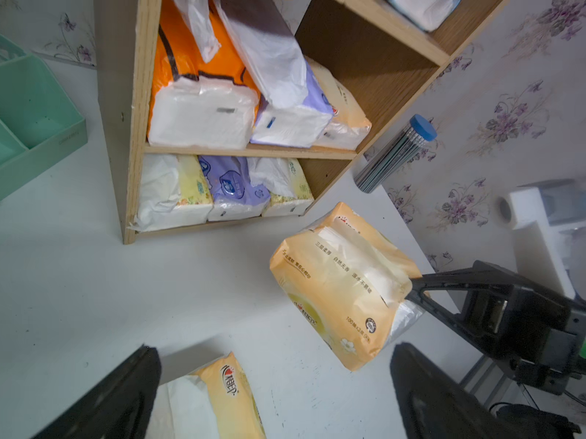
Operator: how far away is the surface at (401, 371) from the surface at (137, 259)
A: 610 mm
B: 327 mm
Robot: B
Operator: The surface at (164, 178) — depth?
A: 171 mm
B: 99 mm
C: 294 mm
Robot: C
Operator: For this image, determine the depth of the surface at (401, 371).
A: 92 mm
B: 49 mm
Robot: A
Operator: Give the depth of the surface at (137, 259) relative to the camera.
A: 310 mm
B: 157 mm
Robot: A
Operator: From this vantage point, how far off is the surface at (406, 413)?
A: 328 mm
B: 91 mm
C: 173 mm
D: 48 mm
Robot: B
Operator: Let me know the depth of the surface at (215, 179).
A: 356 mm
B: 226 mm
Robot: A
